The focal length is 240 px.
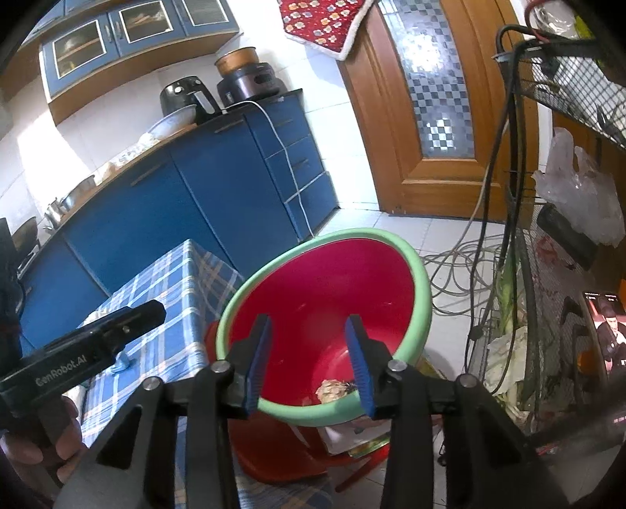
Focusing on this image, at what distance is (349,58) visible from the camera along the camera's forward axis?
2.489ft

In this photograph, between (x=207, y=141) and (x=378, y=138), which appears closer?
(x=207, y=141)

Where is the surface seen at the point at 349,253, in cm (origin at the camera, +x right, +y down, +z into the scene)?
(5.5, -0.8, 33.6)

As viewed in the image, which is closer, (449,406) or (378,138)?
(449,406)

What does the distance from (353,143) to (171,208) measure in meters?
0.936

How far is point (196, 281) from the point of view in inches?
13.95

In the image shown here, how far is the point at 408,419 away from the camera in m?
0.053

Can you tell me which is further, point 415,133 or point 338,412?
point 415,133

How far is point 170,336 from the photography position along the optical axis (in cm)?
25.4

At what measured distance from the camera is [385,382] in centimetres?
7.4

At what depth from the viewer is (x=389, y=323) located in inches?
15.27

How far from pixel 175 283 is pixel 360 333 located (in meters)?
0.351

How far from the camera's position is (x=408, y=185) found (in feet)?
3.509

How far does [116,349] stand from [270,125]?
3.694ft

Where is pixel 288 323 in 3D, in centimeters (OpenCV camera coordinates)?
(-3.5, 10.5, 38.3)

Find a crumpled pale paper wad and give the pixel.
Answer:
(331, 390)

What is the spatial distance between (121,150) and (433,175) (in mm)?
1574

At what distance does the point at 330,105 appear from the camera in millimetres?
1054
